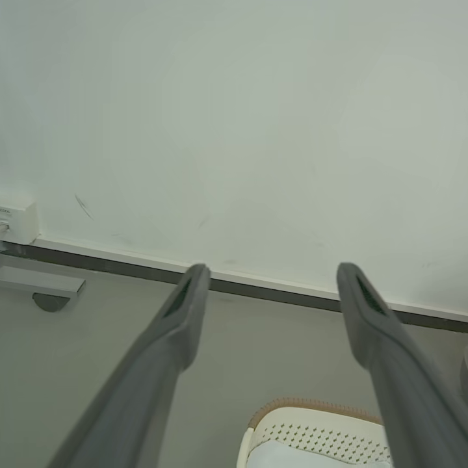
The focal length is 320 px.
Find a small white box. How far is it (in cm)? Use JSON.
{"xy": [12, 220], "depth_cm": 65.9}
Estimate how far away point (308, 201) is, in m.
0.697
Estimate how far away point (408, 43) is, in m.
0.536
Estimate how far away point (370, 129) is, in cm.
61.5
